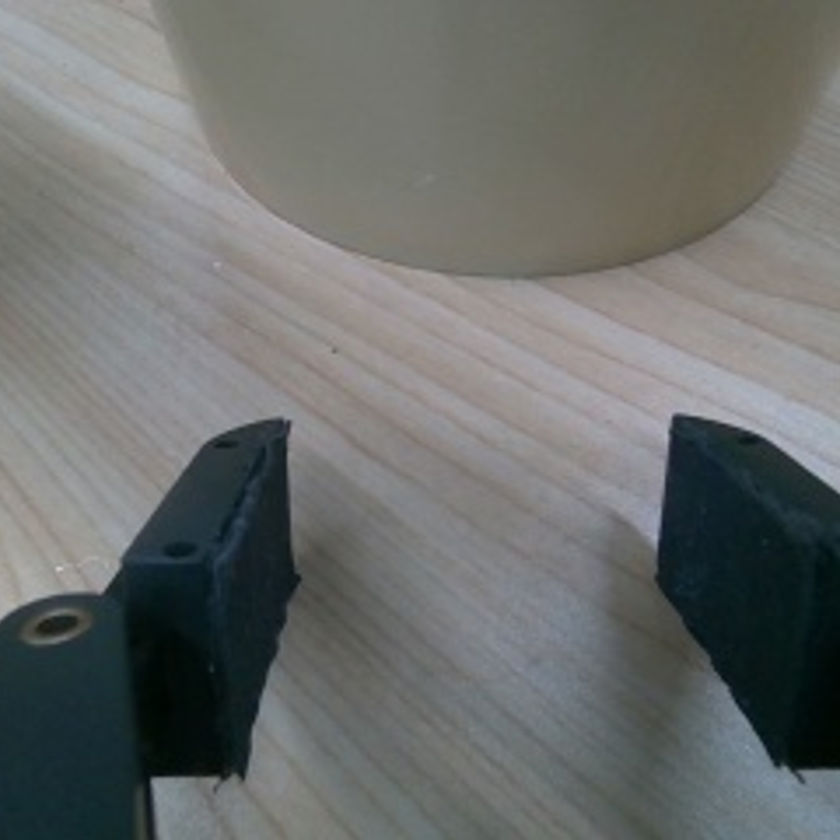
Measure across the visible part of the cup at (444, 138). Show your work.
True size ≈ 10.8 cm
Endpoints: (208, 138), (796, 138)
Size in the image = 796 - 208 = 588 px
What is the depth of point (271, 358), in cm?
12.9
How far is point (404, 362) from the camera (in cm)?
12.9
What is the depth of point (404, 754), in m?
0.097
